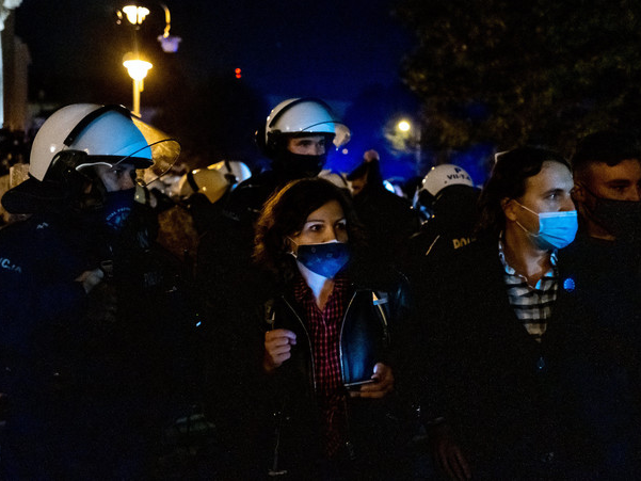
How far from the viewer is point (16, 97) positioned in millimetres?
29833

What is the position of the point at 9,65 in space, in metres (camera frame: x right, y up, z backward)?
(-11.65, 6.55, -26.11)

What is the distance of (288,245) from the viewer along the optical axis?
133 inches

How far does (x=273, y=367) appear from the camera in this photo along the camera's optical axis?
3.07 meters

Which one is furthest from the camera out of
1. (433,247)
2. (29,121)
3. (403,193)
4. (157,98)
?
(157,98)

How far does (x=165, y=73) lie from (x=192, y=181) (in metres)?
44.0

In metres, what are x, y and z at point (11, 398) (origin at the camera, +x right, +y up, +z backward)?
(-1.27, -0.65, -2.87)

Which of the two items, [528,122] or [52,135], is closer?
[52,135]

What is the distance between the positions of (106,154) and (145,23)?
10.7m

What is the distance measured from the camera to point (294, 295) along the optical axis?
321cm

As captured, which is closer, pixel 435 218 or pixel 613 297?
pixel 613 297

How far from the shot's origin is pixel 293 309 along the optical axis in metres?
3.13

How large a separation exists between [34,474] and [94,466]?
0.23 meters

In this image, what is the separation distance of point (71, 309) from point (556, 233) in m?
2.23

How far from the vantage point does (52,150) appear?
10.6 ft

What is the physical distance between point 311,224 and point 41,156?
1.30 m

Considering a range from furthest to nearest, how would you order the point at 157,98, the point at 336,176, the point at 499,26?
the point at 157,98 → the point at 499,26 → the point at 336,176

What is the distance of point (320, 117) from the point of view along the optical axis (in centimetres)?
500

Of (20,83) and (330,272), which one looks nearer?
(330,272)

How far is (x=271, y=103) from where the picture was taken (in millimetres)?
65507

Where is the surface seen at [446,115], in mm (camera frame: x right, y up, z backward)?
(4163, 4127, -23056)

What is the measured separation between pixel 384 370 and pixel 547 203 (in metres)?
1.18

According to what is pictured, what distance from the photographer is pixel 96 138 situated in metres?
3.27
